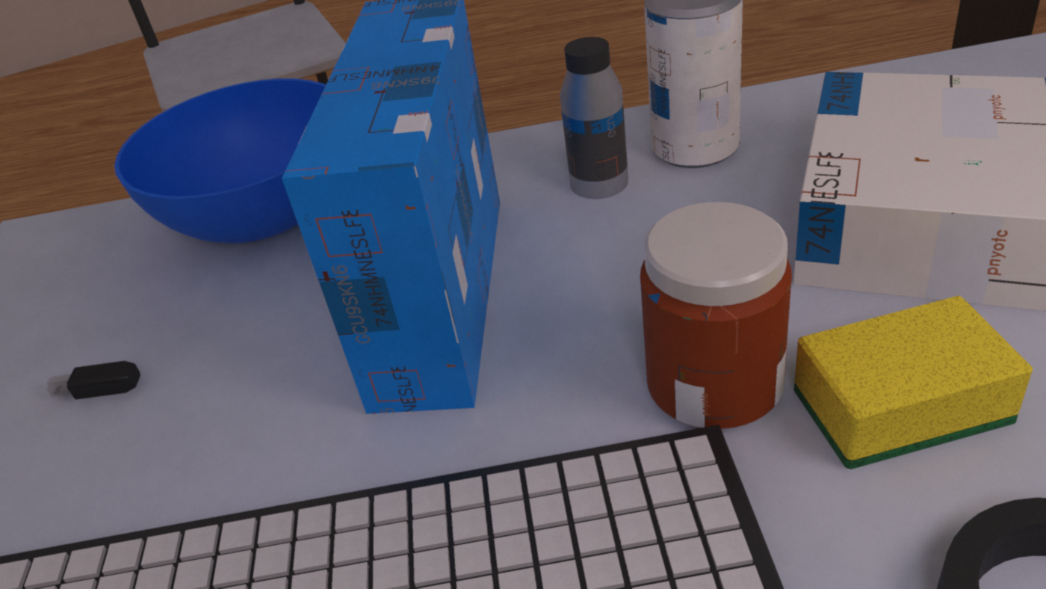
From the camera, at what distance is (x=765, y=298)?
0.418 m

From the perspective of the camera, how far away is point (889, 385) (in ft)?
1.394

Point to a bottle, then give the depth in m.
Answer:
(593,120), 0.609 m

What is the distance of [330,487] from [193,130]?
37.2cm

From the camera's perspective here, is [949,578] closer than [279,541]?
Yes

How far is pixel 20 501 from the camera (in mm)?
497

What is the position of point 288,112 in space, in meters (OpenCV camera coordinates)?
(-0.190, -0.148, 0.725)

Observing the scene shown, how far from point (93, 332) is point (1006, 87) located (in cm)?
62.2

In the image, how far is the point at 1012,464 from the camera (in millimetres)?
428

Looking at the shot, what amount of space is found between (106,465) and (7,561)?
0.075 m

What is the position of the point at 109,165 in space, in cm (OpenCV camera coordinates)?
(-128.1, -39.9, 276.7)

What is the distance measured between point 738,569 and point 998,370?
0.160 m

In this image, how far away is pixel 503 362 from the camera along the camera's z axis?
53.0cm

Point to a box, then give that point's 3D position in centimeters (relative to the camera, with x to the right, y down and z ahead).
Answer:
[402,205], at (-5.6, -4.1, 41.8)

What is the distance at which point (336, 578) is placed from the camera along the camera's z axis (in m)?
0.410

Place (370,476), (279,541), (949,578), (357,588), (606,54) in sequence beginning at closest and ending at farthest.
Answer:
(949,578)
(357,588)
(279,541)
(370,476)
(606,54)

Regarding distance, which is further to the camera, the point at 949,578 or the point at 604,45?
the point at 604,45

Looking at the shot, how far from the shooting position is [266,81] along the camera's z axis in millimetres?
716

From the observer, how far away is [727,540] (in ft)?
1.305
